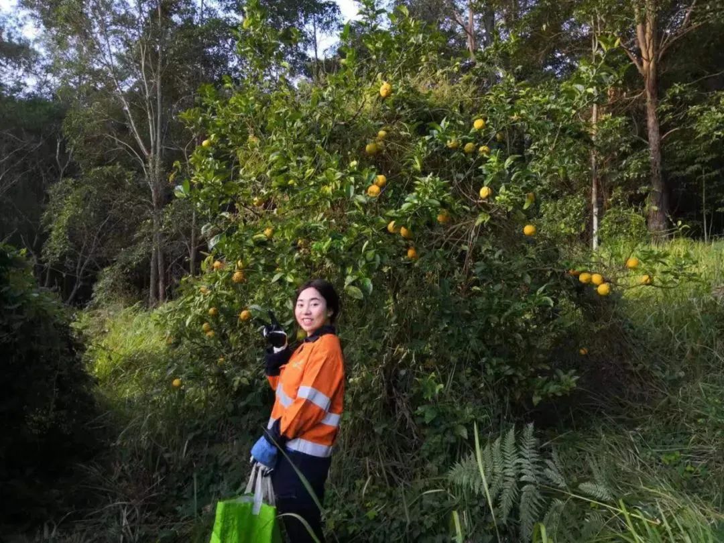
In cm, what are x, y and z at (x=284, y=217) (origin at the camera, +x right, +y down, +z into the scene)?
(-44, -31, 331)

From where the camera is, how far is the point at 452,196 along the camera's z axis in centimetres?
317

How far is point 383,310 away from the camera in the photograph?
10.6 ft

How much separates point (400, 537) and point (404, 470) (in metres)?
0.37

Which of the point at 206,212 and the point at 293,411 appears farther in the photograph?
the point at 206,212

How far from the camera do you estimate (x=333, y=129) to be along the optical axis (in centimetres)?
324

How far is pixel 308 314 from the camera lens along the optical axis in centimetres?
256

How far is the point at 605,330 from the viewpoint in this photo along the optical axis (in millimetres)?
3490

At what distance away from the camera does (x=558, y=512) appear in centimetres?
254

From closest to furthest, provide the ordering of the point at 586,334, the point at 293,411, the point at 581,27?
1. the point at 293,411
2. the point at 586,334
3. the point at 581,27

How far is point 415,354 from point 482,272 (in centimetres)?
59

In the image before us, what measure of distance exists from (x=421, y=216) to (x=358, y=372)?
1.01m

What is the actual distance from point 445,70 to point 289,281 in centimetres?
165

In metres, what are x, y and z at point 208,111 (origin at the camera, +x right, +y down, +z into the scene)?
(-0.97, -1.01, 3.68)

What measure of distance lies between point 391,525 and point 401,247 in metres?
1.39

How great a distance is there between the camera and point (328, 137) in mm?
3258

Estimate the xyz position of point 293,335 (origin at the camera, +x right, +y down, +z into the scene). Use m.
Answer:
(-0.40, 0.37, 3.42)

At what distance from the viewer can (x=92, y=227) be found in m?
14.6

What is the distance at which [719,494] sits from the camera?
2.59m

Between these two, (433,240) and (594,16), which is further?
(594,16)

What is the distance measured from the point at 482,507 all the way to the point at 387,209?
1540mm

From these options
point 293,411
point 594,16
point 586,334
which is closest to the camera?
point 293,411

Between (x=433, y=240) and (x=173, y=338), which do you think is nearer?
(x=433, y=240)
